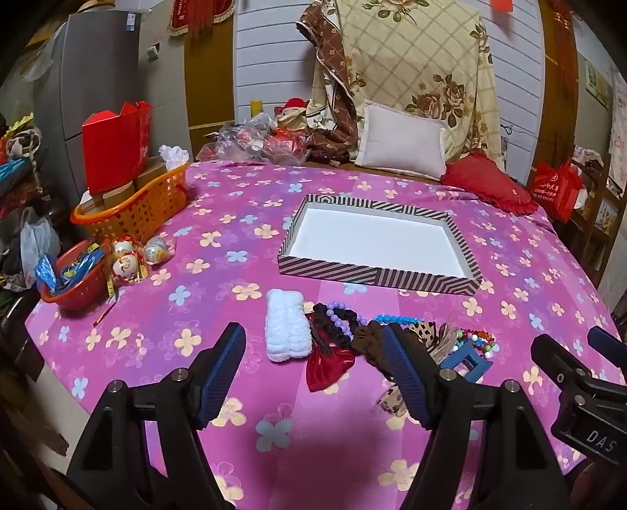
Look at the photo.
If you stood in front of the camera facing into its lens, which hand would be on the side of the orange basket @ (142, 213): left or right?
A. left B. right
B. right
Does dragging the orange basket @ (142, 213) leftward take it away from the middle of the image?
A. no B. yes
B. yes
